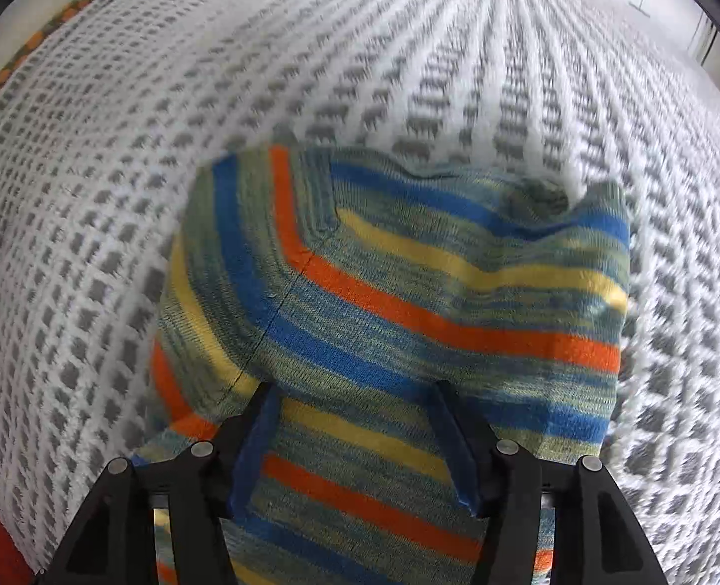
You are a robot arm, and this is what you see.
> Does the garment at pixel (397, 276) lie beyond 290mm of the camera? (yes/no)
No
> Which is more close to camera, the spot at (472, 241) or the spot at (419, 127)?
It's the spot at (472, 241).
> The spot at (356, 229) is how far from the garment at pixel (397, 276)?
Roughly 28mm in a straight line.
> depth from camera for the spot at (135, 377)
Depth: 135mm.
